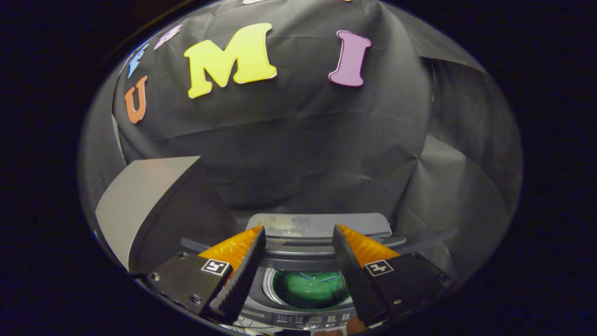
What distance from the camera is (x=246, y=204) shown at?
92.0 centimetres

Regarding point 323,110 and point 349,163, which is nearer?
point 323,110

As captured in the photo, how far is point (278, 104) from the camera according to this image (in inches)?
19.84

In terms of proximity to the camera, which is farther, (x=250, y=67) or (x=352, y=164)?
(x=352, y=164)

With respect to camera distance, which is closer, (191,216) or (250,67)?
(191,216)

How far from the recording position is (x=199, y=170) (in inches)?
9.87

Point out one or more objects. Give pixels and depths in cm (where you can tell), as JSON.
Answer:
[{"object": "washing machine", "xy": [308, 254]}, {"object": "booth wall", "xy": [299, 140], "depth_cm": 63.1}]

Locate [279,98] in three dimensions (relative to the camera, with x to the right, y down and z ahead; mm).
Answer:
(-82, -313, 484)

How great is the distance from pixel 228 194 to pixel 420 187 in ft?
3.345

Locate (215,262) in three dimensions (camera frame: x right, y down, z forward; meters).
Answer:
(-0.052, 0.061, 0.066)

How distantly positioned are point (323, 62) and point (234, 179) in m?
0.740

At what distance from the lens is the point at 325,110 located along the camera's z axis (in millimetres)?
546

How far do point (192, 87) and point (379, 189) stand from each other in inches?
40.59

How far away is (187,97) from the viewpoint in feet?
1.335

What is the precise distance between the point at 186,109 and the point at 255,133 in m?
0.346

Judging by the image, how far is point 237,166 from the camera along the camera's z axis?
2.293 feet

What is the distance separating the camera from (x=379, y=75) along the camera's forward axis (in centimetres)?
41.3

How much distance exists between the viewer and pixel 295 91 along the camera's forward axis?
1.547 ft
